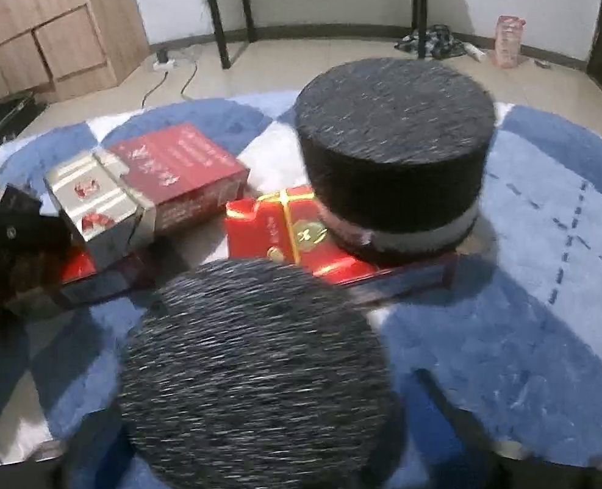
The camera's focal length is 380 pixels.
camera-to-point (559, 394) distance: 11.8 cm
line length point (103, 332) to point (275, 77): 141.3 cm
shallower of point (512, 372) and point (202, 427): point (202, 427)
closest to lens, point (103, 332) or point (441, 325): point (441, 325)
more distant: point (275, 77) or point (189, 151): point (275, 77)
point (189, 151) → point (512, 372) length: 18.7 cm
